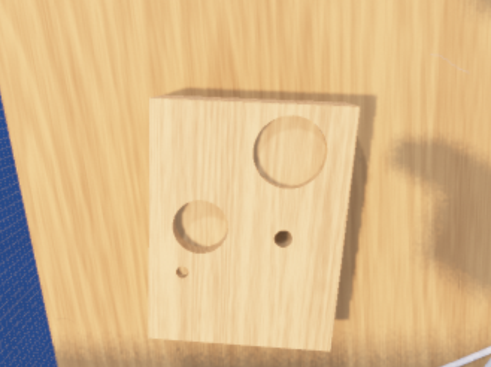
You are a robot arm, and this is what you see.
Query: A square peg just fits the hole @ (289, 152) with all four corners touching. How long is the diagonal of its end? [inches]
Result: 1.6 in
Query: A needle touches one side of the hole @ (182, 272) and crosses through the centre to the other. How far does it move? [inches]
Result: 0.3 in
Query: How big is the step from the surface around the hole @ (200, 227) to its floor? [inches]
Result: 0.5 in
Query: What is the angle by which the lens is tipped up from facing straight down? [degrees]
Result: 12°
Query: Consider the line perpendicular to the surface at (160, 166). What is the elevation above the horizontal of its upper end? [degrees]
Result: 90°
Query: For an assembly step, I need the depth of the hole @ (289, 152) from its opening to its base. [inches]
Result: 0.3 in
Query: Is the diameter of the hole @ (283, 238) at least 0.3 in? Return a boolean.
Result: true
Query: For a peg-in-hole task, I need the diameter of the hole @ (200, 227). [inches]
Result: 1.2 in
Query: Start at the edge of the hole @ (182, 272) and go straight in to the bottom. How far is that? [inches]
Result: 0.2 in
